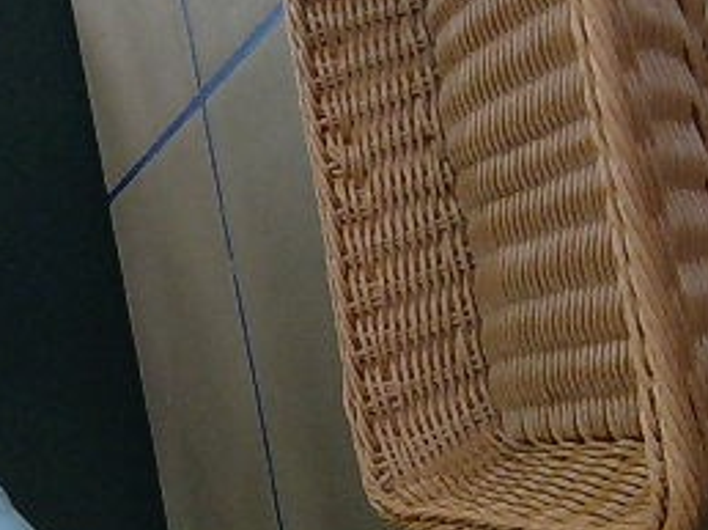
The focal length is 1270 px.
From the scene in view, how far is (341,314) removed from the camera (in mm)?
619

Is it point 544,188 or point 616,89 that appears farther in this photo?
point 544,188

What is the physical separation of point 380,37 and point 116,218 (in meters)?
0.777

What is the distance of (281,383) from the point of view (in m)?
0.933

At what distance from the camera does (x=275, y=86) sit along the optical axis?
2.797 ft

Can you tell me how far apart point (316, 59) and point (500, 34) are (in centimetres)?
10.0

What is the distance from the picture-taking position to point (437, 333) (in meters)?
0.616

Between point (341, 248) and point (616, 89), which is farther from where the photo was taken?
point (341, 248)

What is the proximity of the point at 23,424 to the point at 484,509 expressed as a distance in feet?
2.877

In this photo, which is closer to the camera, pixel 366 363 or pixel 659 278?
pixel 659 278

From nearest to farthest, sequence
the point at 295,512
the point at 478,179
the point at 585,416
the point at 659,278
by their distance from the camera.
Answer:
1. the point at 659,278
2. the point at 585,416
3. the point at 478,179
4. the point at 295,512

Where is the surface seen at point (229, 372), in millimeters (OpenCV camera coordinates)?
(-102, 88, 1047)

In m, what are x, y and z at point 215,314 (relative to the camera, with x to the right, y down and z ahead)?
(-0.115, 0.041, 1.057)

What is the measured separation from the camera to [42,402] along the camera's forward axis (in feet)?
4.344

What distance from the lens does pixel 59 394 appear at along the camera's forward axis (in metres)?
1.331

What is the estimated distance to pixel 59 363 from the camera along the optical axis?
1.336m

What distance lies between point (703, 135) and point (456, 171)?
0.179 metres

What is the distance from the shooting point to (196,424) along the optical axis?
117.7 cm

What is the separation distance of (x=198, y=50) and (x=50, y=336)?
464mm

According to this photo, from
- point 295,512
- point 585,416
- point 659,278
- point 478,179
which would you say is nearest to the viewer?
point 659,278

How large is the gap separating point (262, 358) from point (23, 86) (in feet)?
1.880

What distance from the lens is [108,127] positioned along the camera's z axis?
1.319 m

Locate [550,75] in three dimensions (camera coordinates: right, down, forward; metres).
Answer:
(0.077, -0.076, 0.539)
